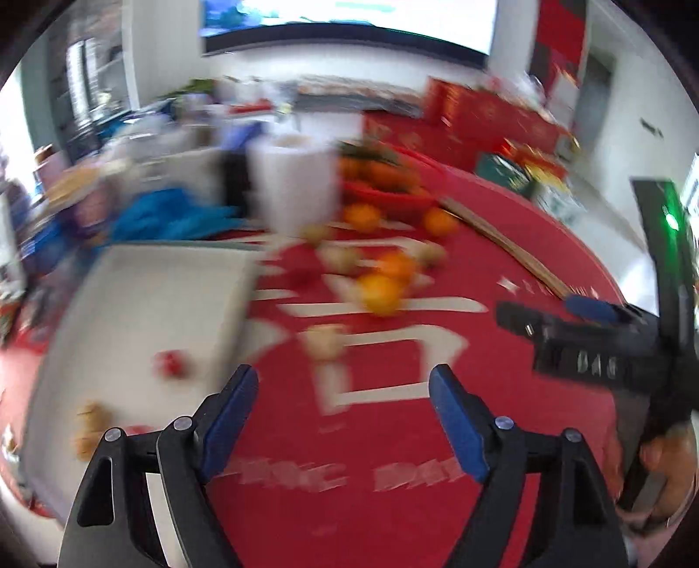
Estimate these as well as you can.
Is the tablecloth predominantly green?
No, it is red.
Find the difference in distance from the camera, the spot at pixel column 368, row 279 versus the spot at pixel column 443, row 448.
Estimated 6.4 cm.
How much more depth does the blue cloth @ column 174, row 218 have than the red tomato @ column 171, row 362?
The blue cloth @ column 174, row 218 is farther by 8.8 cm.
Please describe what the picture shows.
The picture shows a blurred view of a table with a red covering, on which there are orange fruits, a red basket, a white roll and a pale tray holding a few small items, with gripper fingers in the foreground and another gripper device at the right.
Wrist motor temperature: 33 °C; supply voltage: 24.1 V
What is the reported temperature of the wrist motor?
33 °C
